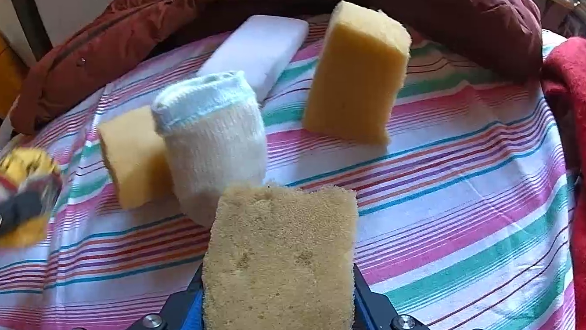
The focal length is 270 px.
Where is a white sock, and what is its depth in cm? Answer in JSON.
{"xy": [213, 140], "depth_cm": 11.5}
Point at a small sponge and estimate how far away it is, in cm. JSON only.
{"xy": [131, 157], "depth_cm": 12.7}
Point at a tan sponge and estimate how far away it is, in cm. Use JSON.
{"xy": [281, 285], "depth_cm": 9.1}
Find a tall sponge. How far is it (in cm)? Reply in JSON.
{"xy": [355, 74], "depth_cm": 12.2}
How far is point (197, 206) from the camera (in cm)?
13.1
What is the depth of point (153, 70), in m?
0.246
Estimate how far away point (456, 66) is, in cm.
17.9
